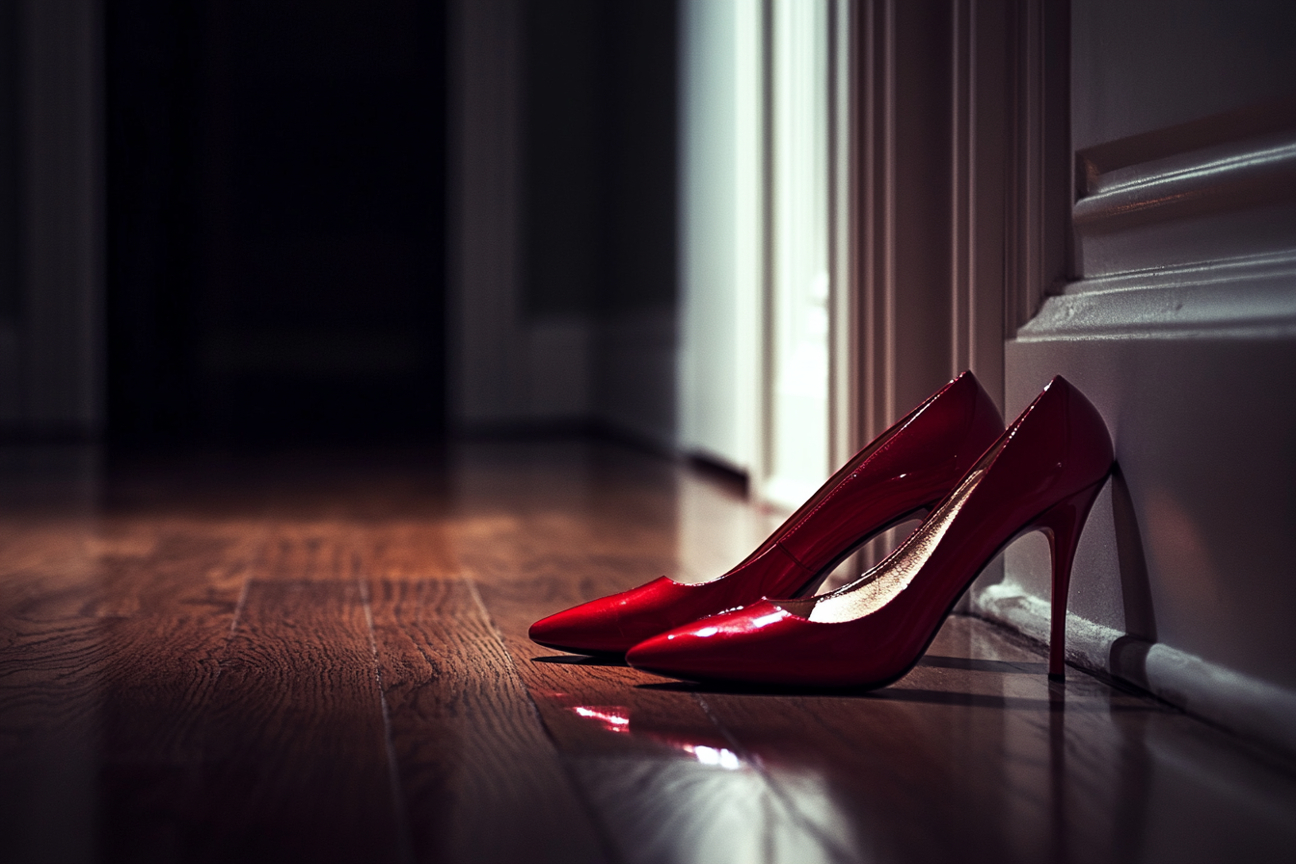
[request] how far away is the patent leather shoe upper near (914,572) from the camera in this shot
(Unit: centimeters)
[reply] 83.0
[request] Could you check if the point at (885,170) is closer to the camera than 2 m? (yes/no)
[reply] yes
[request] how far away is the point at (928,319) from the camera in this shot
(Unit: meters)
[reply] 1.098
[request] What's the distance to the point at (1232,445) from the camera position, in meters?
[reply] 0.799
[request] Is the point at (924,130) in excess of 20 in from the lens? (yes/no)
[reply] yes
